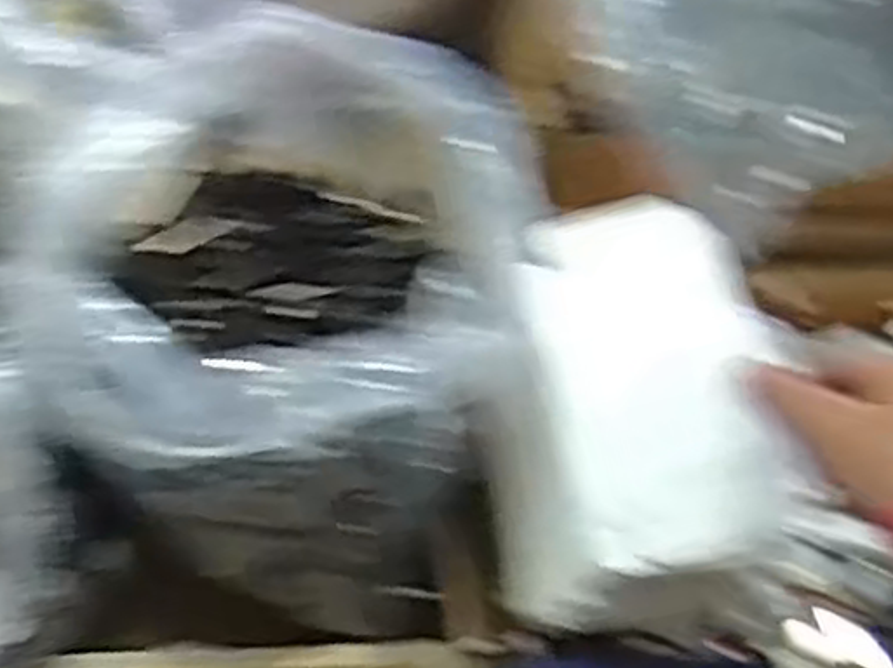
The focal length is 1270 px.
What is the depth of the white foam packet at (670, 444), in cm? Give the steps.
Opposite edges: (653, 199), (653, 634)
Physical size: about 19.5 cm
Size in the image = 634 - 199 = 435 px
Distance = focal length * physical size / size in the image = 1270 * 19.5 / 435 = 56.9 cm
